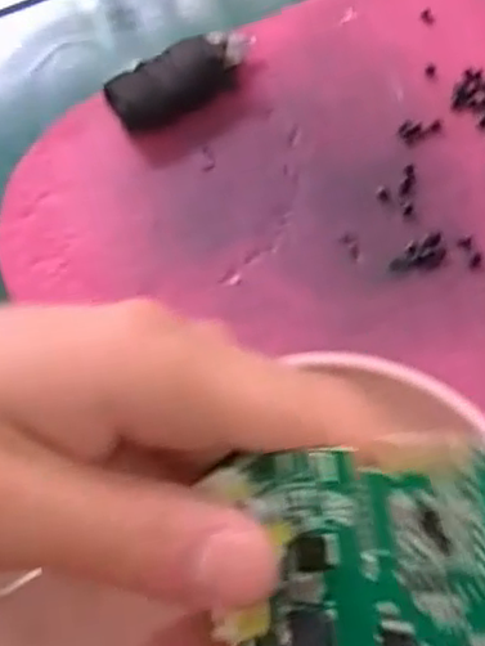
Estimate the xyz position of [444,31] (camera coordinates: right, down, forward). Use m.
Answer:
(0.097, -0.140, 0.390)

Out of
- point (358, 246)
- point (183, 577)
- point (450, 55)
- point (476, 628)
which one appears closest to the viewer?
point (476, 628)

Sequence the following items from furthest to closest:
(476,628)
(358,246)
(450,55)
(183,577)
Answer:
(450,55) > (358,246) > (183,577) > (476,628)

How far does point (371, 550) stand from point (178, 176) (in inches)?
10.05

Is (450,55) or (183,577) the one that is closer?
(183,577)

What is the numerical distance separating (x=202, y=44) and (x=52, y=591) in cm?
24.3

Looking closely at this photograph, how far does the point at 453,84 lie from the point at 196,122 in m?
0.119

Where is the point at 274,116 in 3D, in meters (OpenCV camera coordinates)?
(0.015, -0.095, 0.383)

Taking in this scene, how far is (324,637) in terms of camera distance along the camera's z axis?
0.517 ft

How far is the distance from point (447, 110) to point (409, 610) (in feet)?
0.906

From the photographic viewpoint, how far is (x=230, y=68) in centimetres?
38.7

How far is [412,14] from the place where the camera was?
39.8cm

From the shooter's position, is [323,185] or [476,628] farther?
[323,185]

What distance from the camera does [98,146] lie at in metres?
0.385

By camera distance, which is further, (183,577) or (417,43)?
(417,43)

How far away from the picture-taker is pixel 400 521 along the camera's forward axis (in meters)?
0.143

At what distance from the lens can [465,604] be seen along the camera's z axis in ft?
0.444

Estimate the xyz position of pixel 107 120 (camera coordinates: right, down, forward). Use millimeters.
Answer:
(-61, -92, 385)

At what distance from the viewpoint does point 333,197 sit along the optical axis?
35.6 centimetres

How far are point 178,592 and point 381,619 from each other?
1.46 inches

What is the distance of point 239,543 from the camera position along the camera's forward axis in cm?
15.5

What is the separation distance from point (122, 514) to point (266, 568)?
28mm

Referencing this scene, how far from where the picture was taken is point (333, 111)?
0.380 m
